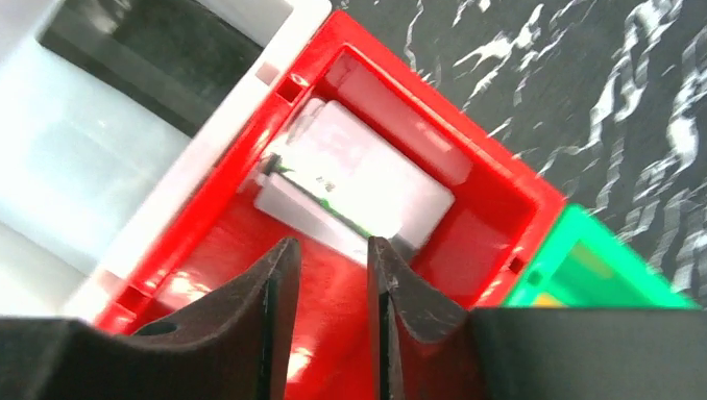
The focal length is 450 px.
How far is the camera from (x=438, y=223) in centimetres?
24.6

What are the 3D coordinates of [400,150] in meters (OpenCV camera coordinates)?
(0.025, -0.027, 0.242)

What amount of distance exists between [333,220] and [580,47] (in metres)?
0.181

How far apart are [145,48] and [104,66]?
21mm

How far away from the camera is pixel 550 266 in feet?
0.589

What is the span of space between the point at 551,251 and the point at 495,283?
0.084 feet

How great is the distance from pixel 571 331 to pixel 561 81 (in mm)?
269

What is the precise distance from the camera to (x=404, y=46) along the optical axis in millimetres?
246

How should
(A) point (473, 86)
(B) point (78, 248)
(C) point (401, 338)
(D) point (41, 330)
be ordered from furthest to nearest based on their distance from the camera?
(A) point (473, 86)
(B) point (78, 248)
(C) point (401, 338)
(D) point (41, 330)

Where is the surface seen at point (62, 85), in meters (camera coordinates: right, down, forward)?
(-0.139, -0.055, 0.214)

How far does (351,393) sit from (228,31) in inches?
7.43

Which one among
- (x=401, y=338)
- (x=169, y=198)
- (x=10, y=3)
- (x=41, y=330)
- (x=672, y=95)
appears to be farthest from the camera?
(x=672, y=95)

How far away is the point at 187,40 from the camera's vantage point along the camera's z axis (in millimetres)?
219

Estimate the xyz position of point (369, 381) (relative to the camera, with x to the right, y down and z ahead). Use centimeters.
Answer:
(0.8, 8.7, 21.8)

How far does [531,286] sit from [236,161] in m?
0.123

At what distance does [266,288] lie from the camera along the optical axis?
0.097m

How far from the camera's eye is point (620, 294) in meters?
0.207

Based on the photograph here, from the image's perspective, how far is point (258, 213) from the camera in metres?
0.233

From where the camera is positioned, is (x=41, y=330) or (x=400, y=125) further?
(x=400, y=125)

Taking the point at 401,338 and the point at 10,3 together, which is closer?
the point at 401,338

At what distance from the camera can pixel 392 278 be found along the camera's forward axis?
102 millimetres

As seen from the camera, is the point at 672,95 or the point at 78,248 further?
the point at 672,95

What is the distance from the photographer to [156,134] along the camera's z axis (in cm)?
22.3
